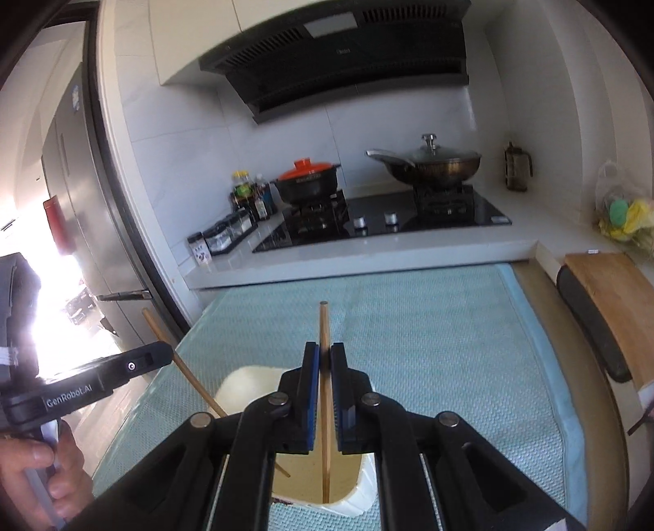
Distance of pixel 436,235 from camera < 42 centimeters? Nope
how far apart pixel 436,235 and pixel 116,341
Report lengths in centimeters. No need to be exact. 203 centimeters
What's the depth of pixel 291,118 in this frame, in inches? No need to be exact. 36 inches
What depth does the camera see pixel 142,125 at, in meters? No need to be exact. 0.54 meters
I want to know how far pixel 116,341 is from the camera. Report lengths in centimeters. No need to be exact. 135 centimeters
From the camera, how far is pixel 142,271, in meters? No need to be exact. 0.70 meters
